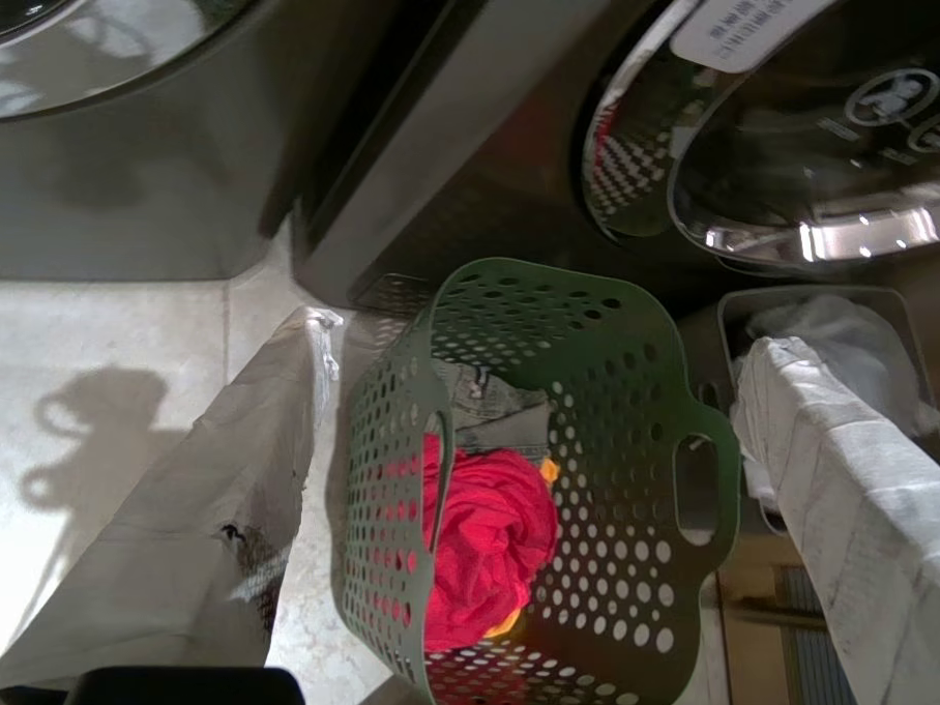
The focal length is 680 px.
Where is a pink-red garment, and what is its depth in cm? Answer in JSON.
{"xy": [499, 513], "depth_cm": 63.3}
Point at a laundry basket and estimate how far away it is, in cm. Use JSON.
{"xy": [567, 332], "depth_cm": 73.3}
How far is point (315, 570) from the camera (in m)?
0.74
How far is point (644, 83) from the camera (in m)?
0.40
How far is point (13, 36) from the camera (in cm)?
33.7
